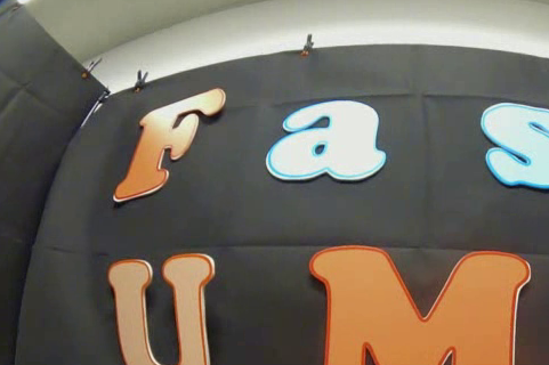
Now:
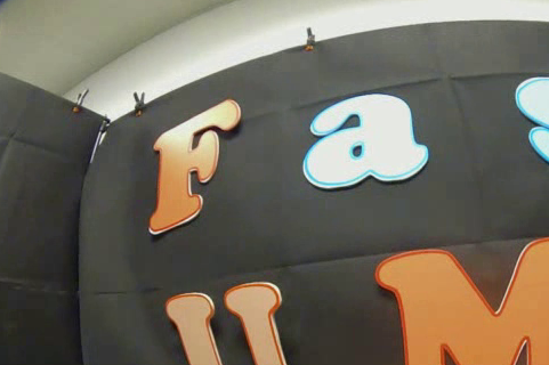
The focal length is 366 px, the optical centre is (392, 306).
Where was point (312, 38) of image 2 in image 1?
[310, 44]
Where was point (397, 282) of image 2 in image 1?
[329, 274]
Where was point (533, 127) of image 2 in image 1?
[492, 147]
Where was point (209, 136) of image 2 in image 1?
[191, 118]
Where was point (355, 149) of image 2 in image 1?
[318, 148]
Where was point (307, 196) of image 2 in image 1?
[264, 184]
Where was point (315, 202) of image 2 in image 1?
[270, 190]
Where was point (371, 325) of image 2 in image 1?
[297, 314]
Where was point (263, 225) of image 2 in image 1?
[216, 206]
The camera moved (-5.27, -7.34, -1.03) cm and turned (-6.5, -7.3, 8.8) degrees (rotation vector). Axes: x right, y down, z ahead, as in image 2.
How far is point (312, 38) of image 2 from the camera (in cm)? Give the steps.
Same point in image 1: (310, 44)
Lens distortion: too large to triangulate
Estimated depth ≈ 73.1 cm
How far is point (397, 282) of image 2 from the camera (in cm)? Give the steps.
Same point in image 1: (329, 274)
Lens distortion: small
Without the rotation = (329, 274) rotated by (6.5, 7.3, -8.8) degrees = (368, 239)
Shift in y = 239 - 282 = -43 px
Pixels from centre = 239 - 306 = -67 px
Depth = (focal length × move down - pixels from centre × move ahead) / shift = (366 × (-7.34) - (-67) × (-1.03)) / (-43) = (-2686.44 - 69.01) / (-43) = -2755.45 / (-43) = 64.1 cm
